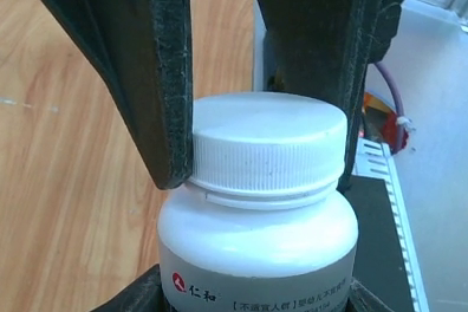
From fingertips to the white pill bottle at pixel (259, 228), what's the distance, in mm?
About 57 mm.
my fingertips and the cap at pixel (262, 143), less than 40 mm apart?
No.
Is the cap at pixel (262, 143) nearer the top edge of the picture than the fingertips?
Yes.
